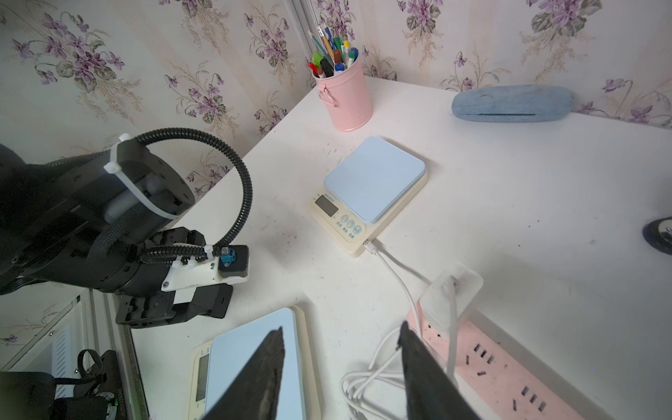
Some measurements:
The pale blue platform @ (x=372, y=178) sits 0.371 m from the camera.
The pale blue platform @ (x=372, y=178) measures 0.122 m across.
The pink power strip @ (x=502, y=382) and the pale blue platform @ (x=372, y=178) sit about 0.265 m from each other.
